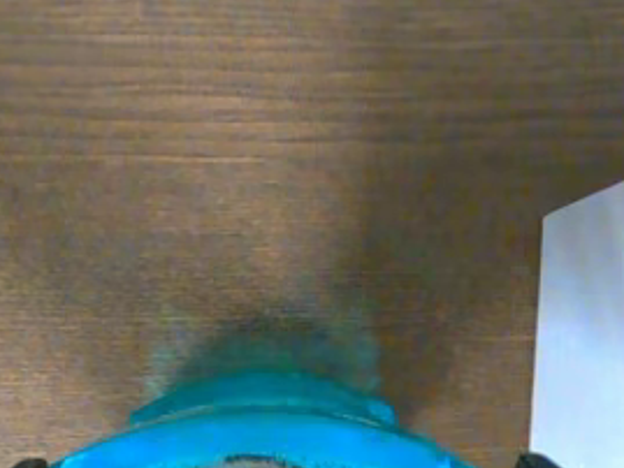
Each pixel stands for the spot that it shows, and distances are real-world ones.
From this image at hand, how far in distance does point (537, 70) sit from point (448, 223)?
0.206 ft

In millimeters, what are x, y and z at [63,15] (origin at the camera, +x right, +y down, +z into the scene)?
(-87, -77, 260)

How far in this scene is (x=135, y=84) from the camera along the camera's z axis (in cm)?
25.7

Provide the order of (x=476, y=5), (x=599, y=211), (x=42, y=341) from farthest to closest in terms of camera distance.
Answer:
(x=476, y=5) → (x=42, y=341) → (x=599, y=211)

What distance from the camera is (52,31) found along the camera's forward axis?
0.259 meters

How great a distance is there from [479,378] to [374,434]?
0.138 meters

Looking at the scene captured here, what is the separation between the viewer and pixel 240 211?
252 millimetres

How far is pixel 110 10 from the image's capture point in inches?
10.26

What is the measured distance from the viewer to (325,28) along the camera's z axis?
263mm

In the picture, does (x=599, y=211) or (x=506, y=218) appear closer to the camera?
(x=599, y=211)

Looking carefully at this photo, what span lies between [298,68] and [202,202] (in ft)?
0.187

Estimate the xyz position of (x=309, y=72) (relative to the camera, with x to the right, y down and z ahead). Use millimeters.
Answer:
(-1, -56, 260)

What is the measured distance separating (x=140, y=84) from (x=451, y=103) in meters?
0.107

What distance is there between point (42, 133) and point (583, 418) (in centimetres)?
19.1

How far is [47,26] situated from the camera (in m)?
0.259

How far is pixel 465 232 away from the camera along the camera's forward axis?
25.4 cm

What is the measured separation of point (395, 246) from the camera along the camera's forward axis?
25.3cm

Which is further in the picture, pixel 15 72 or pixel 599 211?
pixel 15 72

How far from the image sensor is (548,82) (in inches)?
10.35

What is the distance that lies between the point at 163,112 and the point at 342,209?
0.228ft

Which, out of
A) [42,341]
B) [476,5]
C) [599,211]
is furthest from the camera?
[476,5]

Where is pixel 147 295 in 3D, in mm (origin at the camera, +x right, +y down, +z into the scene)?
(-54, 20, 247)

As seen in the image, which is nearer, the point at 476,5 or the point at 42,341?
the point at 42,341
